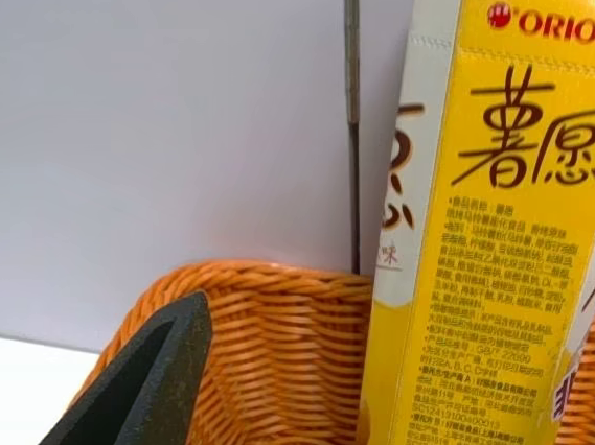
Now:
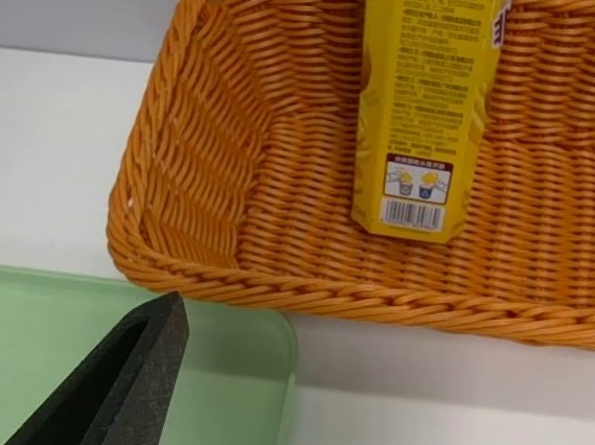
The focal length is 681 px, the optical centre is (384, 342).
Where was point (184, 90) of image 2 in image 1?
hidden
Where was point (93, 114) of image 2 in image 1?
[25, 416]
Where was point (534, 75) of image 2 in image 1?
[590, 415]
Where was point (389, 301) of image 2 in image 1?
out of view
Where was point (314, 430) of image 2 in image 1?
out of view
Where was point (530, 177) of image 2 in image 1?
out of view
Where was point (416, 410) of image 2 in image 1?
out of view
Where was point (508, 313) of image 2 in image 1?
out of view
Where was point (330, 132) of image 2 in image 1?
out of view
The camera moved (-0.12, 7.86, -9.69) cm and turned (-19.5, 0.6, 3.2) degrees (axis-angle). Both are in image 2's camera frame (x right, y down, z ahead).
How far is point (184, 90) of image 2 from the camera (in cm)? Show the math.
In image 1: hidden, so can't triangulate
Estimated depth: about 34.6 cm
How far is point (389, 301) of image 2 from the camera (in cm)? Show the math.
In image 1: out of view, so can't triangulate
Estimated depth: about 28.7 cm
